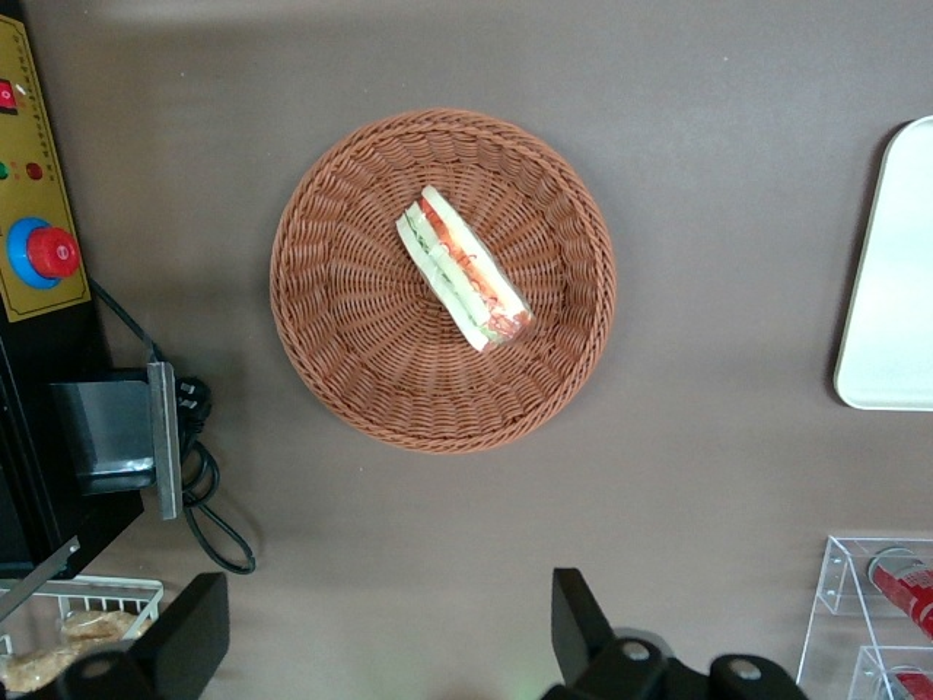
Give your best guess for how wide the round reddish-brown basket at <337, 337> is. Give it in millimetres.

291 millimetres.

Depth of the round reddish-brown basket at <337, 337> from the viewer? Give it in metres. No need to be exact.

0.53 metres.

